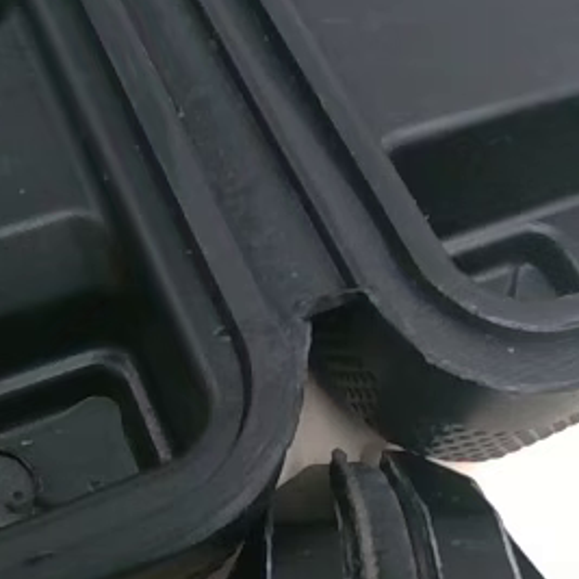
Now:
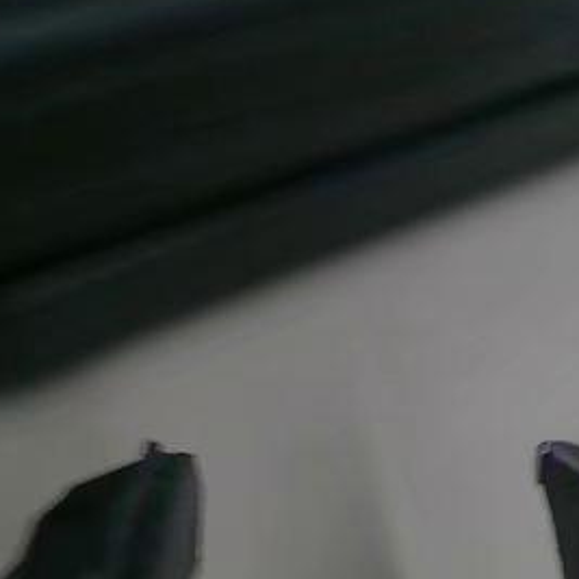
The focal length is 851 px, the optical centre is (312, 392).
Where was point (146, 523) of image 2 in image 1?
on the gripper
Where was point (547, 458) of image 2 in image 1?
on the gripper
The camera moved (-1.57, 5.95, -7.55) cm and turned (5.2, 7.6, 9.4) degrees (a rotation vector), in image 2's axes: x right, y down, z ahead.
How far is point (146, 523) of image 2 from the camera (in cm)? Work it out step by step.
Same point in image 1: it moves with the camera, so can't triangulate
Estimated depth ≈ 7.5 cm
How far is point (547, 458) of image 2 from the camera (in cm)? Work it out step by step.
Same point in image 1: it moves with the camera, so can't triangulate
Estimated depth ≈ 10.4 cm
